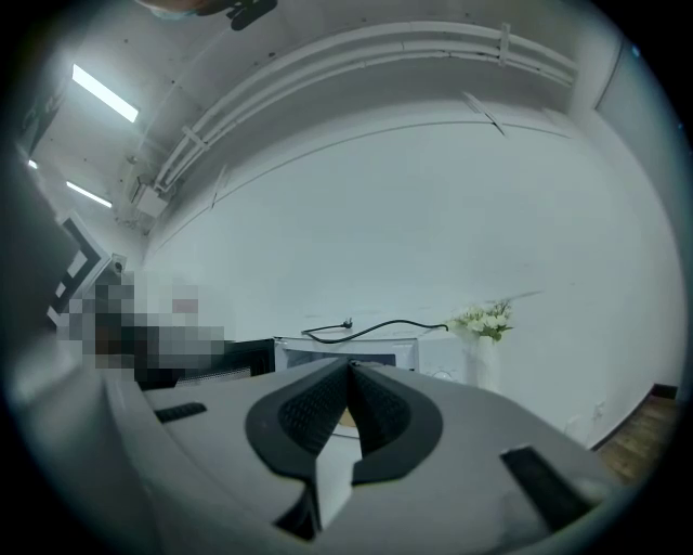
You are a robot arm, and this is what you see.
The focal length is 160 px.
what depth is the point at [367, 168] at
90.2 centimeters
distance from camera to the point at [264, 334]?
86.0 centimeters
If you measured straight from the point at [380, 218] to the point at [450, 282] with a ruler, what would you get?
45.0 centimeters
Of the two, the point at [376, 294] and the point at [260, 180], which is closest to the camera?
the point at [376, 294]
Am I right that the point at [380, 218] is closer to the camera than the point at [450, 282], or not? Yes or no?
no
